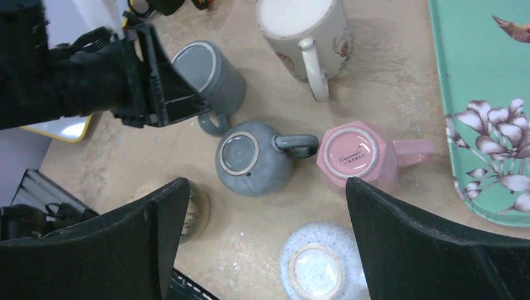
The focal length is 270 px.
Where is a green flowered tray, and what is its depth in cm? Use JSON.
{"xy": [480, 37], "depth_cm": 31.2}
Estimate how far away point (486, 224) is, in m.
0.276
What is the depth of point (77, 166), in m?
0.588
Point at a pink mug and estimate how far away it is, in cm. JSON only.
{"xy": [359, 153], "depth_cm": 23.9}
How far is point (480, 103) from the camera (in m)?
0.298
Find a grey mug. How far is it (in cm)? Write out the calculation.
Pixel: (201, 64)
Edge pixels: (194, 41), (228, 117)
Size in pixels = sqrt((228 - 194)^2 + (117 - 41)^2) = 83 px
Actual size ≈ 11.8 cm
Distance from the camera = focal length * actual size / size in pixels = 270 * 11.8 / 83 = 38.4 cm
